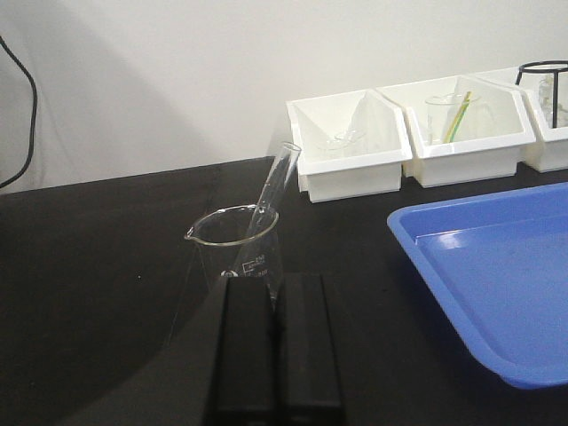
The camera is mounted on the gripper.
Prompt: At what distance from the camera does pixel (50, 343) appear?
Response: roughly 42.5 cm

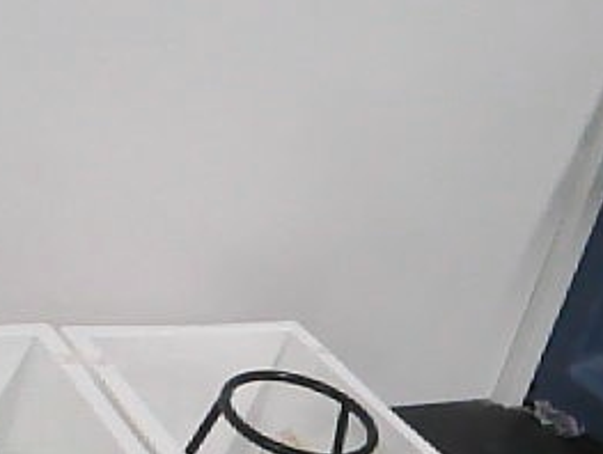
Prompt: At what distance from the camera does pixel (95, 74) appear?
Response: roughly 61.4 cm

